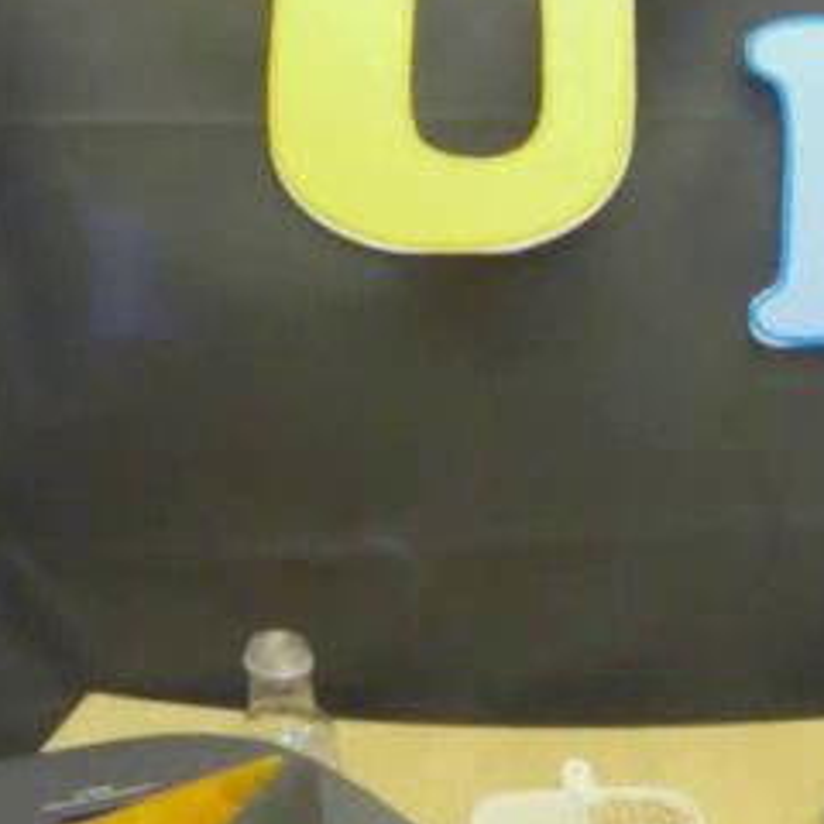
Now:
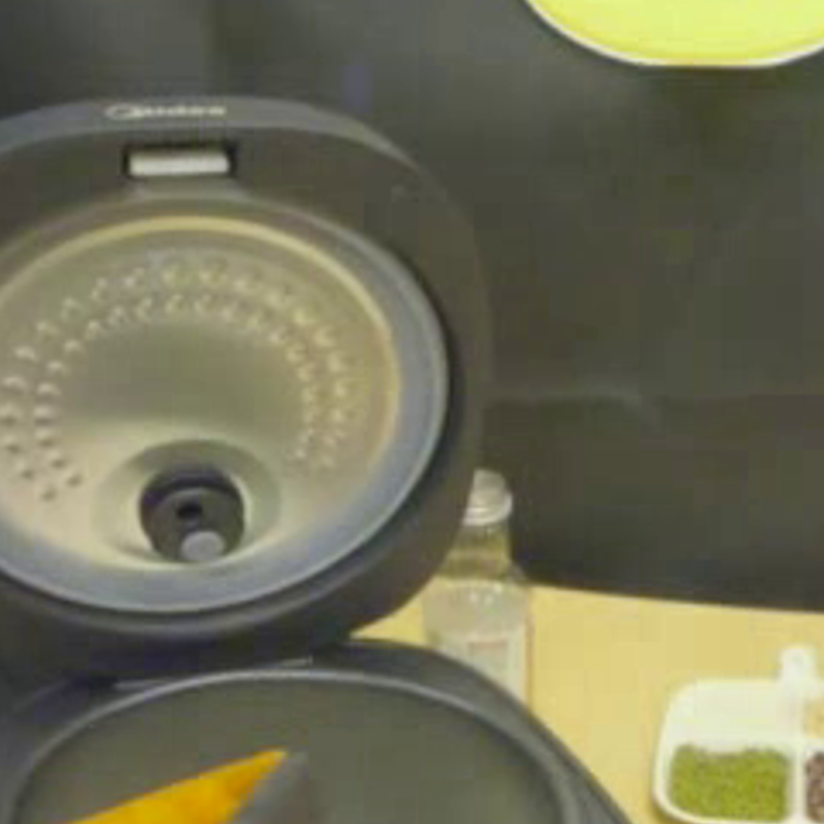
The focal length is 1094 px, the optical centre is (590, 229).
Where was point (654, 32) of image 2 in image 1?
[406, 223]
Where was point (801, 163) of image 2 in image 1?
[543, 334]
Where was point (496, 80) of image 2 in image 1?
[259, 266]
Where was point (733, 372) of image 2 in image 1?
[486, 522]
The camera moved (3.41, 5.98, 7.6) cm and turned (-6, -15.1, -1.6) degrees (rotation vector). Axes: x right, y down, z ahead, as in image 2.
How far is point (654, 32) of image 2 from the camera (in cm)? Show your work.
Same point in image 1: (406, 223)
Lens distortion: too large to triangulate
Depth by eye ≈ 79.5 cm
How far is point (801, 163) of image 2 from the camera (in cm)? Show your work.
Same point in image 1: (543, 334)
Lens distortion: too large to triangulate
Depth by eye ≈ 80.0 cm
